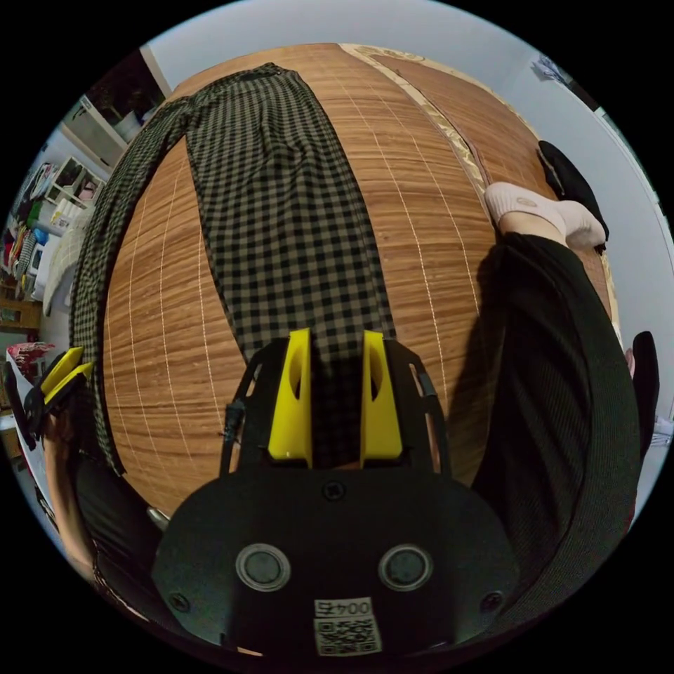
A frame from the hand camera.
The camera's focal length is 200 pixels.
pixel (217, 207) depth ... 182 millimeters.
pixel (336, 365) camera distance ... 190 millimeters.
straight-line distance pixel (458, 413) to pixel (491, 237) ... 242 millimeters.
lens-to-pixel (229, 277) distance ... 185 millimeters.
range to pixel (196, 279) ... 187 millimeters.
